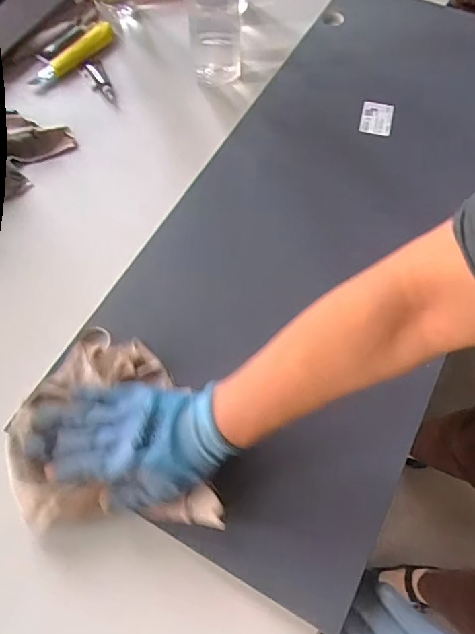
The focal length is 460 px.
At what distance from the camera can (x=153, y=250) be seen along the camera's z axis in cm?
65.9

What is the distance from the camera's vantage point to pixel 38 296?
0.720 m

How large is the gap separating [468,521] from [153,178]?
1.120 meters

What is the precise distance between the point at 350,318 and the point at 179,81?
1.792 feet

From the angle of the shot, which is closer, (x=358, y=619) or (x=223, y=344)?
(x=358, y=619)

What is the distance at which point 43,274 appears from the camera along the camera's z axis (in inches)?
27.95

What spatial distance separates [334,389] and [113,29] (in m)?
0.725

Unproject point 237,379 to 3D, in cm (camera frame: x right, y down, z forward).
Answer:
(0.0, 5.4, 40.1)

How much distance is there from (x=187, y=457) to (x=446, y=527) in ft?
3.466

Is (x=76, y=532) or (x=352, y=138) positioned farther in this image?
(x=352, y=138)

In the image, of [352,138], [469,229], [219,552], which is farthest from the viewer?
[352,138]

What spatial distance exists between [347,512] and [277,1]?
0.832m

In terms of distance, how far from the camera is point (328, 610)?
15.75 inches

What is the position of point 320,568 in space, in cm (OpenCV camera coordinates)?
(7.5, 22.6, 41.7)

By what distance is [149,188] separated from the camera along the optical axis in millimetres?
679

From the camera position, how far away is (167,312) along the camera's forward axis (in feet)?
2.291

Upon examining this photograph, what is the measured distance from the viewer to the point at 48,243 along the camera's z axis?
69.4cm

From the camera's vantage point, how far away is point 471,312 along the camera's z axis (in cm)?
28.9

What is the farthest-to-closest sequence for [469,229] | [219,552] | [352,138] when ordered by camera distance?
[352,138]
[219,552]
[469,229]

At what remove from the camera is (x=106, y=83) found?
2.297 ft

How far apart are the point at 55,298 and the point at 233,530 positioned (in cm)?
46.8

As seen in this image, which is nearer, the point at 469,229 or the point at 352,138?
the point at 469,229

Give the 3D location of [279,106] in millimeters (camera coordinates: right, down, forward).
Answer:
(60, -298, 656)
